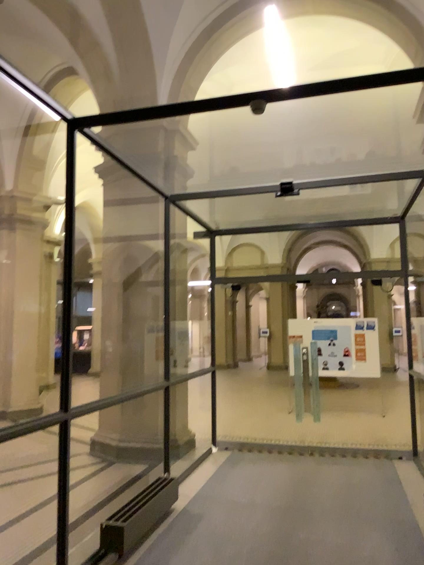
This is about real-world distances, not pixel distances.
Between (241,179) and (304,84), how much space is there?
1630mm

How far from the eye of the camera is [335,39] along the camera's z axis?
8.14 ft

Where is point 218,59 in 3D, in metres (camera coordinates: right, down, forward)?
(0.04, -1.29, 2.79)

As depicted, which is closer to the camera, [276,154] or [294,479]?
[276,154]

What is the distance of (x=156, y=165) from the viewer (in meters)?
4.44

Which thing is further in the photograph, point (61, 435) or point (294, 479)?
point (294, 479)

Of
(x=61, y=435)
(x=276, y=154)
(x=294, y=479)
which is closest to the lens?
(x=61, y=435)

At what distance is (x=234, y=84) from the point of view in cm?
298

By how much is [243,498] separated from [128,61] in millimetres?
4019

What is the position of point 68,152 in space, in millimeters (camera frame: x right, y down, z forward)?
(-1025, -892, 3375)

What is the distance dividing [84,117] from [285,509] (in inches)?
151

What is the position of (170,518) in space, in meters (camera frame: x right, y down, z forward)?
(-0.38, 2.22, 4.30)

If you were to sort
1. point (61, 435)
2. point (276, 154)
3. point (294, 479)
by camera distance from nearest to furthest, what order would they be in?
point (61, 435) < point (276, 154) < point (294, 479)

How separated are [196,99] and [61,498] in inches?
109

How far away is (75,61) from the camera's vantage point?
261cm

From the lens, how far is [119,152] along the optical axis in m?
3.87

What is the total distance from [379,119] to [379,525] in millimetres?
3391

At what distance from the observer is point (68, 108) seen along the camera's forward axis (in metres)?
3.23

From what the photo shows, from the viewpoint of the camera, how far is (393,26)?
7.93 feet

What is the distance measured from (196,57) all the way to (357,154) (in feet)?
5.77

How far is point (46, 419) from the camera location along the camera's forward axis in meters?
2.96

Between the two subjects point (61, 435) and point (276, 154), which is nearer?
point (61, 435)

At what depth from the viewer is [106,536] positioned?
11.2ft
